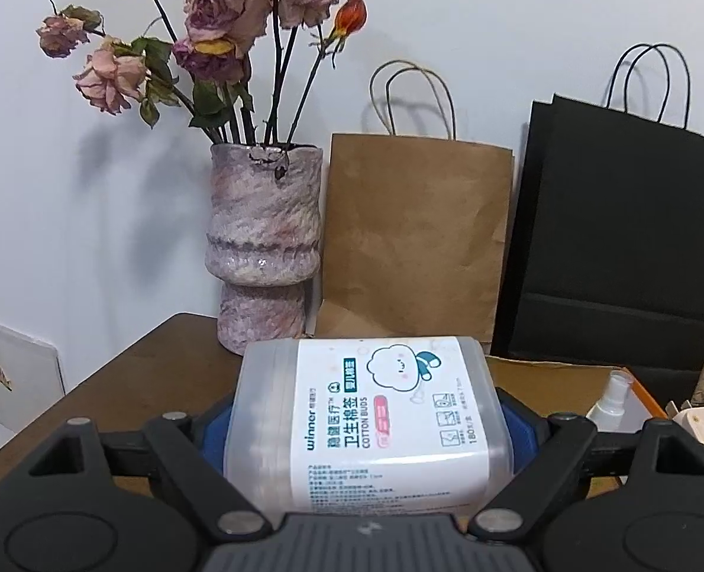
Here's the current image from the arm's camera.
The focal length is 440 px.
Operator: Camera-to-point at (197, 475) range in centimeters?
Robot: 7.2 centimeters or so.
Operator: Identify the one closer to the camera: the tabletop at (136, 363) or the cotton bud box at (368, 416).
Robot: I'd say the cotton bud box.
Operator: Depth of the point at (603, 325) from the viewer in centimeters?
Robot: 40.7 centimeters or so.
